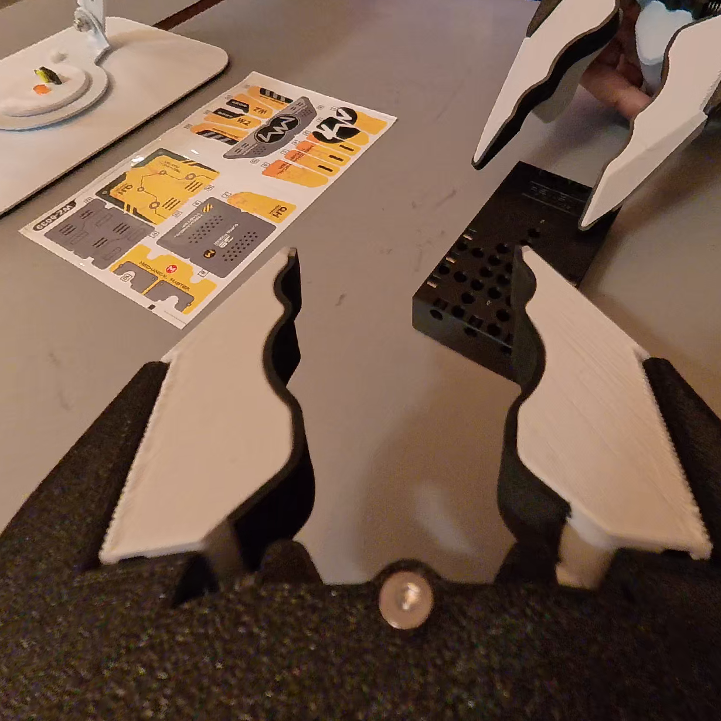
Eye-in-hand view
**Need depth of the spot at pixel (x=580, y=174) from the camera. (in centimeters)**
25.1 centimetres.

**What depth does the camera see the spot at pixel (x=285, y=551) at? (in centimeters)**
6.5 centimetres.

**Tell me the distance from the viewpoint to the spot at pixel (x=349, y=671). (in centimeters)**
5.1 centimetres.

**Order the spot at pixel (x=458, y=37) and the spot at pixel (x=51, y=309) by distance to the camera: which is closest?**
The spot at pixel (x=51, y=309).

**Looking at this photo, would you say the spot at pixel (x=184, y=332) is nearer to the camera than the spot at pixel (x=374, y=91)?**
Yes.

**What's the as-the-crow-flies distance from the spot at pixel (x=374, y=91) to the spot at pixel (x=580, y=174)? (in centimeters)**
15.9 centimetres.

